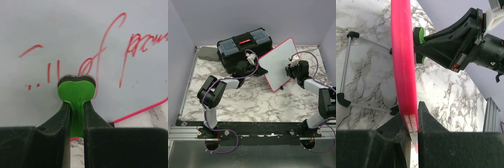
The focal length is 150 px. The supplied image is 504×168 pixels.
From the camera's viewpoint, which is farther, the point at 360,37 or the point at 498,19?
the point at 360,37

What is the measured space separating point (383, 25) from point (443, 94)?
0.824ft

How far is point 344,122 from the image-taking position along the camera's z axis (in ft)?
0.766

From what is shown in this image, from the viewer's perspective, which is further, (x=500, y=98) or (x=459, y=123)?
(x=500, y=98)

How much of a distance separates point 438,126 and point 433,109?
1.035ft

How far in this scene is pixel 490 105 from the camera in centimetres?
68.2

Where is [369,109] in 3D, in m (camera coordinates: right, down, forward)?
(-0.089, 0.046, 0.271)

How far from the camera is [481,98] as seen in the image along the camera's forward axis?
25.62 inches

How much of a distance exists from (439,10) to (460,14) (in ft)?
0.285

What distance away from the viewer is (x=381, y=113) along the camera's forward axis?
0.936 ft

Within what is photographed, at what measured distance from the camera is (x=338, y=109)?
23.6 cm

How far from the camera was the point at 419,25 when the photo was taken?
0.523m

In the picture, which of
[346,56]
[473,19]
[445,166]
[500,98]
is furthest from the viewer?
[500,98]

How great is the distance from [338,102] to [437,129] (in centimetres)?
21.1

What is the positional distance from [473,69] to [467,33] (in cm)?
46.9

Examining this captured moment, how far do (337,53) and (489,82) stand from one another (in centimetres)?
61.1

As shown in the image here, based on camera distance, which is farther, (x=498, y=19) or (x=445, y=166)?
(x=498, y=19)

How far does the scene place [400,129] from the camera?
0.081 m

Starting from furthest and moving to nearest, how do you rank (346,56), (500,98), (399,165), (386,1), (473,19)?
(500,98), (386,1), (346,56), (473,19), (399,165)

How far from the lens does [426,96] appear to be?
39.8 cm

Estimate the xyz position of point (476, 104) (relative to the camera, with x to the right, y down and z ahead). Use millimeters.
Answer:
(222, 80, 591)

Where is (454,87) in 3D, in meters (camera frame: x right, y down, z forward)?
(0.118, 0.014, 0.521)

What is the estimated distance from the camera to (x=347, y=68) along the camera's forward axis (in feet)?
0.902
